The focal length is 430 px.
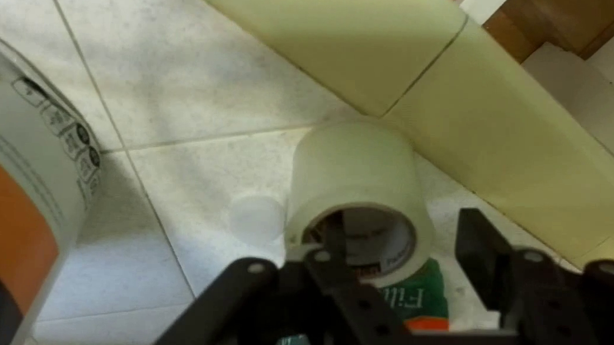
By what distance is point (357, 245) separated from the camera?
0.183 meters

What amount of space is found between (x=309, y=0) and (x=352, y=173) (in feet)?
0.206

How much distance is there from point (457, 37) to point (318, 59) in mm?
53

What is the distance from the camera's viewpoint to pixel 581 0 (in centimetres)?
103.3

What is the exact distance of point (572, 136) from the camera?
19.5cm

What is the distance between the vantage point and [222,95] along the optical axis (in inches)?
7.08

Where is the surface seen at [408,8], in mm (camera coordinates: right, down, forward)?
(37, -59, 157)

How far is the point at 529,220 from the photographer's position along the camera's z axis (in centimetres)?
22.5

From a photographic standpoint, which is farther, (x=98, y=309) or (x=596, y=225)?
(x=98, y=309)

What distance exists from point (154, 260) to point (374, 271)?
0.127m

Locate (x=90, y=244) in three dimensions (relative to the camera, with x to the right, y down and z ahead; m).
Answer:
(-0.111, 0.037, 0.225)

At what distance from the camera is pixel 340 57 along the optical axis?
16.8 centimetres

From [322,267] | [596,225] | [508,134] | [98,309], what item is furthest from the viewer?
[98,309]

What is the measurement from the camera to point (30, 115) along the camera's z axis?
6.16 inches

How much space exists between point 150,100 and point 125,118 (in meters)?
0.014

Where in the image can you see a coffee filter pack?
(420, 300)

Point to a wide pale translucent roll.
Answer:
(355, 159)

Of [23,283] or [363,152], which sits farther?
[363,152]

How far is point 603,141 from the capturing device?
0.803m
